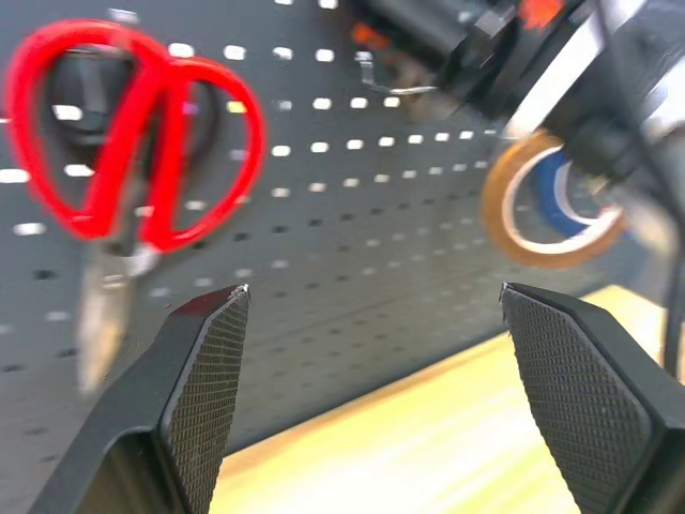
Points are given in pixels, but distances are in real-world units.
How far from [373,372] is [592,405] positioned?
1.142ft

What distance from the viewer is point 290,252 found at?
0.26 m

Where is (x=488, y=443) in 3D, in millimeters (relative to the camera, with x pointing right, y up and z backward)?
(127, -160, -360)

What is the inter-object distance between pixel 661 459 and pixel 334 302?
265mm

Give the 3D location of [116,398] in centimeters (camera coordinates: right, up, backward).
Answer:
(-3.4, -2.1, -6.2)

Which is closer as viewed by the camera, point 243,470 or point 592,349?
point 592,349

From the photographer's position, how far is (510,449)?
35.8cm

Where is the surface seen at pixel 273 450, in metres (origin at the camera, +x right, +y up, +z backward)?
(-0.054, -0.152, -0.332)

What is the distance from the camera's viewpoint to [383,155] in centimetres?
26.1

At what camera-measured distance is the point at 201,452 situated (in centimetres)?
7.1

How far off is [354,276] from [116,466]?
0.851 feet

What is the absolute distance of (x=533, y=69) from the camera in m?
0.15

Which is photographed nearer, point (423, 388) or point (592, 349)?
point (592, 349)

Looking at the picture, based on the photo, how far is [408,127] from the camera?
0.849 ft

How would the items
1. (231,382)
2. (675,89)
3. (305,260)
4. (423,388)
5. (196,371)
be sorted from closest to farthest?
(196,371) < (231,382) < (675,89) < (305,260) < (423,388)

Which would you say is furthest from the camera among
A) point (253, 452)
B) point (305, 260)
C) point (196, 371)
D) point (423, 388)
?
point (423, 388)

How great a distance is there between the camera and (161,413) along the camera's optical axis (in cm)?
6.0

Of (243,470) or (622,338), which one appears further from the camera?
(243,470)

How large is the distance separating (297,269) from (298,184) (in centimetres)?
6.1

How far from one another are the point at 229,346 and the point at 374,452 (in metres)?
0.29

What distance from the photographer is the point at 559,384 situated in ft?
0.26

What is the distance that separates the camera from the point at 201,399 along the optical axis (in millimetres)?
71
